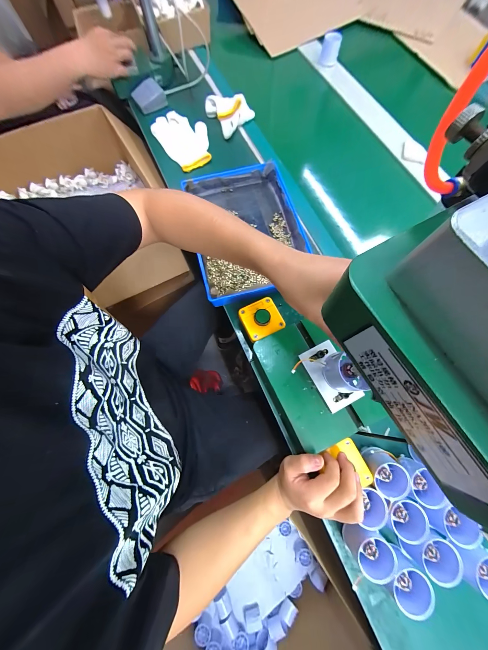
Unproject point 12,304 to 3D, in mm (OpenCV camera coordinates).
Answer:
(-223, -19, 213)

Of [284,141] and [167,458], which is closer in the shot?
[167,458]

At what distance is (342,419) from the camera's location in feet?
1.132

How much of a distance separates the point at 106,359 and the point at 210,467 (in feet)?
1.119

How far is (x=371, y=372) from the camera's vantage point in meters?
0.116

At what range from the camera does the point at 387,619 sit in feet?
1.050

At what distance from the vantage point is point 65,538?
0.594ft

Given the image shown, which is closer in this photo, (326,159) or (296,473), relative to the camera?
(296,473)

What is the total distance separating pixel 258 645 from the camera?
28.93 inches

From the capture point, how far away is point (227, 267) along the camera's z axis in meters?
0.479

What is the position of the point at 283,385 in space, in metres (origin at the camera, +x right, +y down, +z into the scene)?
(0.065, 0.099, 0.361)

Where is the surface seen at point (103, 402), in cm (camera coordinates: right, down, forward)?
(-20.2, 11.2, 31.7)

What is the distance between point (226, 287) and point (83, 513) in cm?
38.2

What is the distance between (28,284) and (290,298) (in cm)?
27.5

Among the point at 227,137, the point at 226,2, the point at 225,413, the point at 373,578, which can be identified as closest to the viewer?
the point at 373,578

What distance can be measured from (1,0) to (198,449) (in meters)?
2.709

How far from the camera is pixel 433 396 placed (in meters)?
0.085

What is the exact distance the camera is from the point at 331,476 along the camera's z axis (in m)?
0.300

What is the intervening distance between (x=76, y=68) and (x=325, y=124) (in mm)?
967

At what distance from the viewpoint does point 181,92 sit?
2.194ft

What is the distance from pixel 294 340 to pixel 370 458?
0.734 feet

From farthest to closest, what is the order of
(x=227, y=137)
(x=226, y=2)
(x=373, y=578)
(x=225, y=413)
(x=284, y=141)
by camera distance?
(x=284, y=141)
(x=226, y=2)
(x=227, y=137)
(x=225, y=413)
(x=373, y=578)

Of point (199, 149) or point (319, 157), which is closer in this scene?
point (199, 149)
